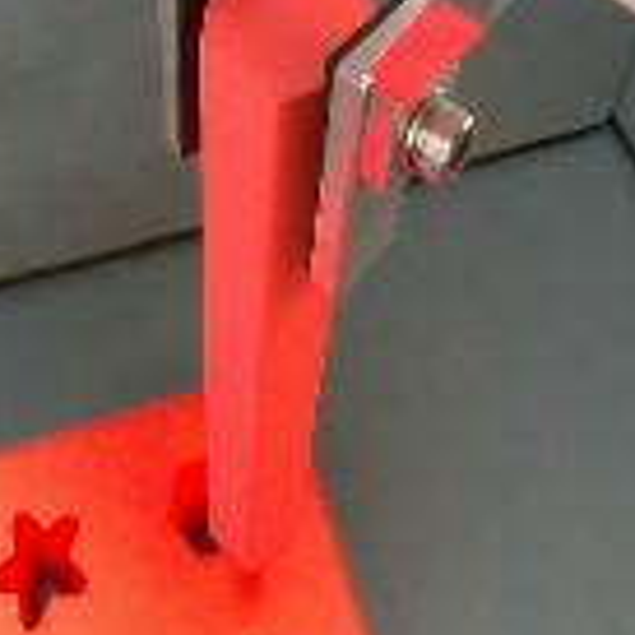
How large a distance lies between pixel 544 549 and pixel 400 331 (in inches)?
4.35

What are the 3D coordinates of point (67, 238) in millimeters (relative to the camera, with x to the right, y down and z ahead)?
(-140, -33, 394)

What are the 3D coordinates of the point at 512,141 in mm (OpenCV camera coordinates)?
(123, -84, 483)

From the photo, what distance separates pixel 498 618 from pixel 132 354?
0.204m

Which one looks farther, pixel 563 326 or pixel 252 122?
pixel 563 326

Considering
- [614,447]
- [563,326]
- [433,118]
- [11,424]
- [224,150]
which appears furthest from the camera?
[563,326]

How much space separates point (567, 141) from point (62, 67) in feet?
1.060

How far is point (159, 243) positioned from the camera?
0.419 m

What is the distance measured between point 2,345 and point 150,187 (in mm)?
105

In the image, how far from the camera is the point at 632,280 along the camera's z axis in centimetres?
44.5

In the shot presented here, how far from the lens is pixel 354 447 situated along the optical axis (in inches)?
14.58

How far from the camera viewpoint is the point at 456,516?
0.358m

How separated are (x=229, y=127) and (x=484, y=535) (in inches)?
10.39

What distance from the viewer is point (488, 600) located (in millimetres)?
340

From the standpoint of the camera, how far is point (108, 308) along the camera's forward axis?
393 mm

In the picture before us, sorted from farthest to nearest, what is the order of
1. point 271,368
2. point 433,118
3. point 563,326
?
point 563,326, point 271,368, point 433,118

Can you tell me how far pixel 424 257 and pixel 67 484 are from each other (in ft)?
0.768

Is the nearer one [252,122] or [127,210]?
[252,122]

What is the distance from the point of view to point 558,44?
479mm

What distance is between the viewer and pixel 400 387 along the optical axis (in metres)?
0.390

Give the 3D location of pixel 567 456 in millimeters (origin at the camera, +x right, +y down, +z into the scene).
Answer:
(125, 53, 382)

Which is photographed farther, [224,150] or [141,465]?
[141,465]

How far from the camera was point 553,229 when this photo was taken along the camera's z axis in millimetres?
459
